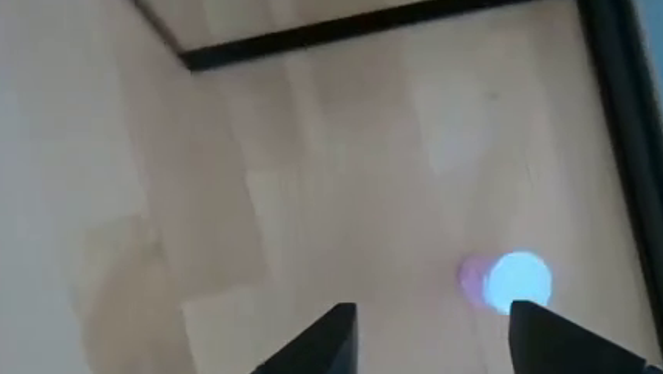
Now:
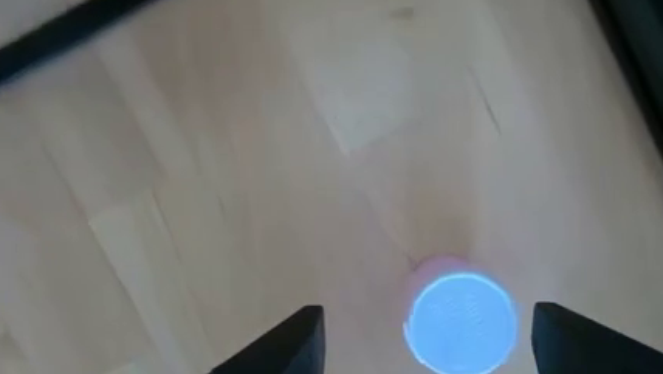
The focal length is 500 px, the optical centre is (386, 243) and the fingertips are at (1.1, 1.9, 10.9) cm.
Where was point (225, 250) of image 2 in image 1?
[336, 218]
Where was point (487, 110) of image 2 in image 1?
[526, 171]
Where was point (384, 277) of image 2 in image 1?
[440, 259]
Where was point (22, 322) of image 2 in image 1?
[173, 237]
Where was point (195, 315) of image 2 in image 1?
[305, 261]
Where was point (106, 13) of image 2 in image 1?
[296, 42]
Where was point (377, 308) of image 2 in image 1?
[430, 281]
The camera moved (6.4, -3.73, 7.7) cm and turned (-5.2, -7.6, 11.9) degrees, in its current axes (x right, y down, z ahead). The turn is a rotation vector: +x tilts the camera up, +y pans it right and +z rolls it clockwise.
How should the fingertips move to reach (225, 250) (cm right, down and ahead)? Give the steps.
Match in image 1: (336, 218)
Lens distortion: small
With the camera's turn undone = (336, 218) rotated by (5.2, 7.6, -11.9) degrees = (393, 177)
Shift in x = 393 - 225 = 168 px
Pixels from centre = 393 - 386 = 7 px
Depth = (focal length * move right - pixels from centre * move ahead) / shift = (500 * 6.4 - 7 * 7.7) / 168 = (3200 - 53.9) / 168 = 3146.1 / 168 = 18.7 cm
Right of the camera = (x - centre x) * depth / focal length = (225 - 386) * 18.7 / 500 = -6.0 cm
Down from the camera = (y - centre y) * depth / focal length = (250 - 243) * 18.7 / 500 = 0.3 cm
From the fingertips = (right, down, depth) - fingertips = (-6.0, 0.3, 18.7) - (1.1, 1.9, 10.9) = (-7.1, -1.6, 7.8) cm
Would the fingertips close on that exact spot? no
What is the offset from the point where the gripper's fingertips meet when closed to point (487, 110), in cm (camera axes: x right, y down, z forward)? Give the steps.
Match in image 1: (526, 171)
Lens distortion: small
With the camera's turn undone = (526, 171) rotated by (5.2, 7.6, -11.9) degrees = (580, 83)
Shift in x = 580 - 487 = 93 px
Pixels from centre = 580 - 386 = 194 px
Depth = (focal length * move right - pixels from centre * move ahead) / shift = (500 * 6.4 - 194 * 7.7) / 93 = (3200 - 1493.8) / 93 = 1706.2 / 93 = 18.3 cm
Right of the camera = (x - centre x) * depth / focal length = (487 - 386) * 18.3 / 500 = 3.7 cm
Down from the camera = (y - centre y) * depth / focal length = (110 - 243) * 18.3 / 500 = -4.9 cm
From the fingertips = (right, down, depth) - fingertips = (3.7, -4.9, 18.3) - (1.1, 1.9, 10.9) = (2.6, -6.8, 7.4) cm
Would the fingertips close on that exact spot? no
